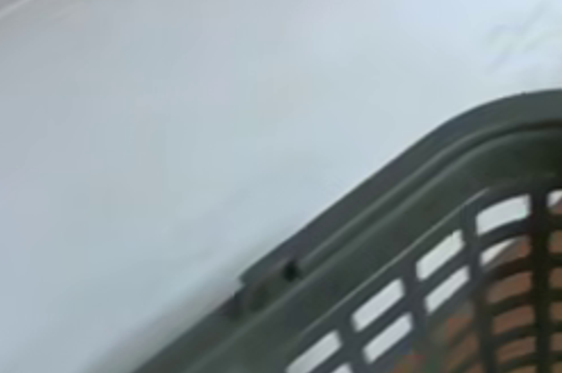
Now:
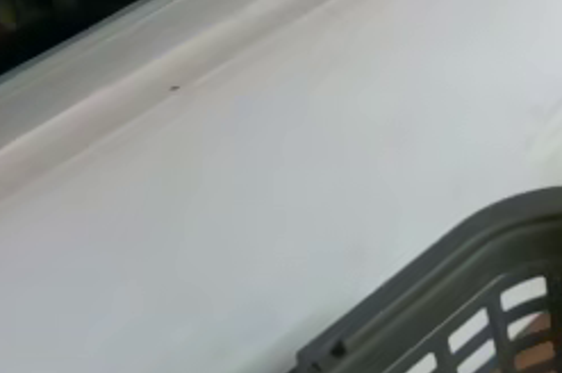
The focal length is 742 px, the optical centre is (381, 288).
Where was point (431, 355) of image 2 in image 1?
[397, 282]
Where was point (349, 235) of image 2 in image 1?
[302, 150]
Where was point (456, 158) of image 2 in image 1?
[423, 68]
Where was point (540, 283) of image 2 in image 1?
[522, 203]
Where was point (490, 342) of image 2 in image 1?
[463, 269]
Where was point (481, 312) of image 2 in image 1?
[455, 234]
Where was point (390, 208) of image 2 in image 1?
[349, 121]
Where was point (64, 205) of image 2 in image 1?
out of view
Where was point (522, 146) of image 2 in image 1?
[495, 61]
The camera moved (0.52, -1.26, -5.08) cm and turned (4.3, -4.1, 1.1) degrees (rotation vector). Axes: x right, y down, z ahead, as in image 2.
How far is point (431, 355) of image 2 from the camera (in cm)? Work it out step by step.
Match in image 1: (397, 282)
Lens distortion: small
With the camera's turn undone = (397, 282) rotated by (-4.3, 4.1, -1.1) degrees = (451, 337)
Disparity in x = 451 − 431 = 20 px
Pixels from centre = 451 − 381 = 70 px
Depth = (focal length × move right − pixels from centre × move ahead) / disparity = (742 × 0.52 − 70 × (-5.08)) / 20 = (385.84 − (-355.6)) / 20 = 741.44 / 20 = 37.1 cm
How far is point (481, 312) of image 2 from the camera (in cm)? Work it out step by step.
Match in image 1: (455, 234)
Lens distortion: small
With the camera's turn undone = (455, 234) rotated by (-4.3, 4.1, -1.1) degrees = (508, 288)
Disparity in x = 508 − 481 = 27 px
Pixels from centre = 508 − 381 = 127 px
Depth = (focal length × move right − pixels from centre × move ahead) / disparity = (742 × 0.52 − 127 × (-5.08)) / 27 = (385.84 − (-645.16)) / 27 = 1031 / 27 = 38.2 cm
